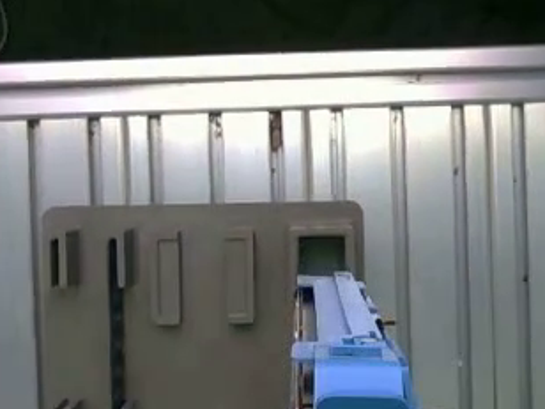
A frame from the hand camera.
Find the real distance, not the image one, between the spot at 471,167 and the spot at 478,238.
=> 4.6 centimeters
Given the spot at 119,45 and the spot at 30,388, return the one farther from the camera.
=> The spot at 119,45
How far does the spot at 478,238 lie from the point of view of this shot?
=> 45.3 centimeters
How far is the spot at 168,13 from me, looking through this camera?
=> 127.1 centimeters
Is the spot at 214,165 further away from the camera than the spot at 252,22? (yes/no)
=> No
